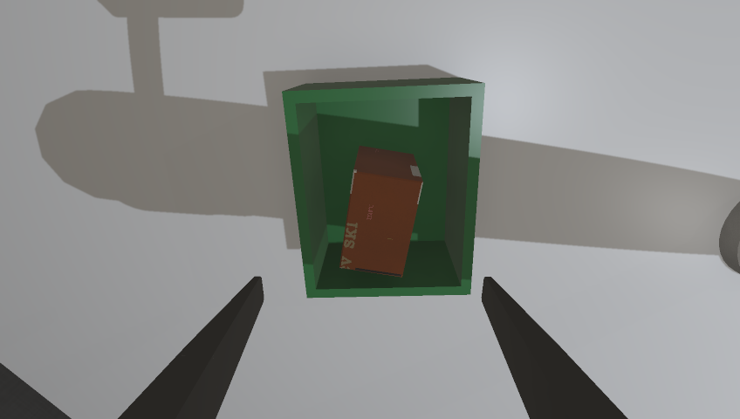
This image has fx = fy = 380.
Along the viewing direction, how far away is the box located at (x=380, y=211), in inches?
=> I'd estimate 9 inches.
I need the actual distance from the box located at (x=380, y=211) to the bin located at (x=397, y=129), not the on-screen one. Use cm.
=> That's roughly 8 centimetres.
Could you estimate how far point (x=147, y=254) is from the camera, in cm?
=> Depth: 32 centimetres.
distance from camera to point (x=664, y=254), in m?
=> Around 0.31 metres.
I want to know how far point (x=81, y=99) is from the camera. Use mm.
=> It's 275 millimetres away.
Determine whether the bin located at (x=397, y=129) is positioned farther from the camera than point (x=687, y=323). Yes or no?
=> No
